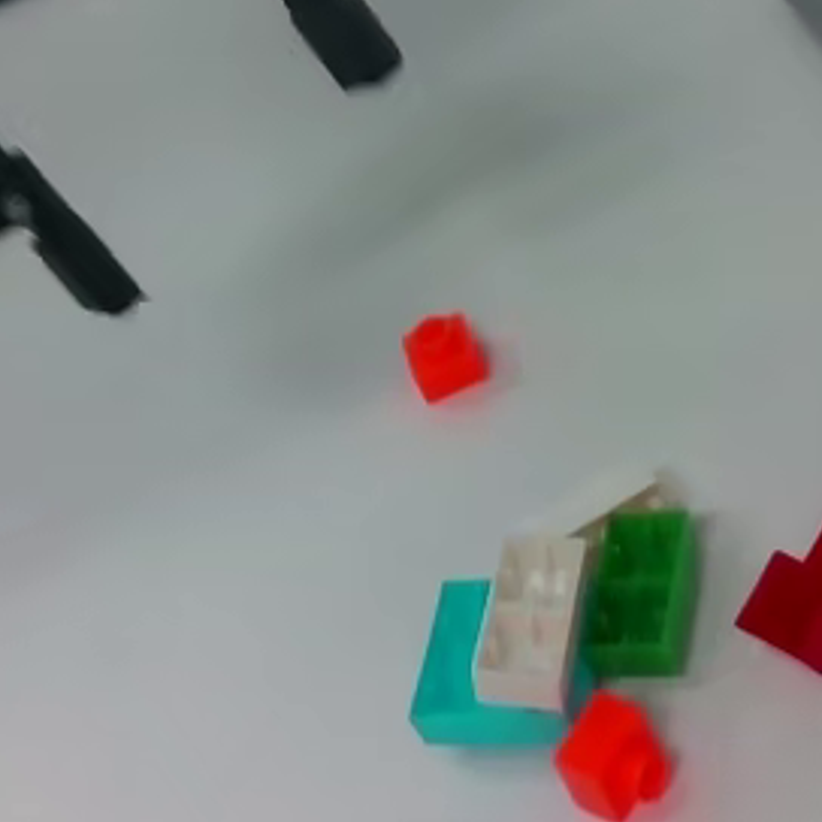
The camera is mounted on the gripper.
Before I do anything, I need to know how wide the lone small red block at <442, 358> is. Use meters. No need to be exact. around 0.02m
